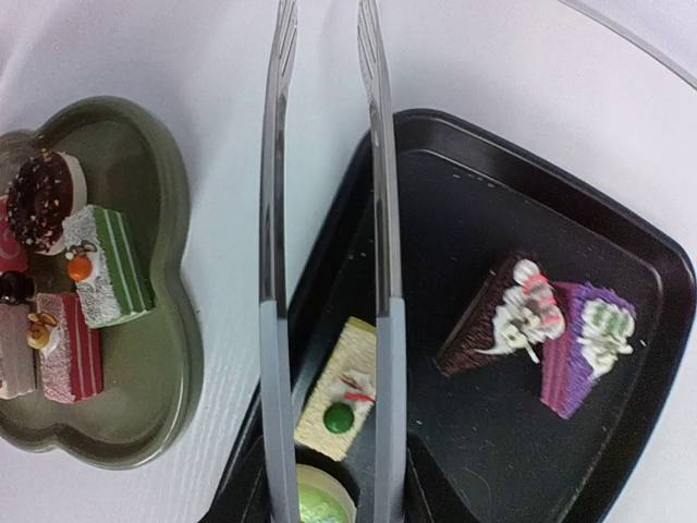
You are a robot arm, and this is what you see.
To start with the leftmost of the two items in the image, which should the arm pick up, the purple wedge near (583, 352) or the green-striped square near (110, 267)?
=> the green-striped square
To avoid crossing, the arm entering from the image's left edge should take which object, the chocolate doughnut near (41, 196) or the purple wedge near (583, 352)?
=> the chocolate doughnut
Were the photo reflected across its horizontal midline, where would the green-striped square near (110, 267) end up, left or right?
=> left
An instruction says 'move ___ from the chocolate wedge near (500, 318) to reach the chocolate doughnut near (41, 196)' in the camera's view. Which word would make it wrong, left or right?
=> right
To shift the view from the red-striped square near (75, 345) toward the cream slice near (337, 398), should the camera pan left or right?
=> right
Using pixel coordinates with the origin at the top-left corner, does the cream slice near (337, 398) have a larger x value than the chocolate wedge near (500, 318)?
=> no
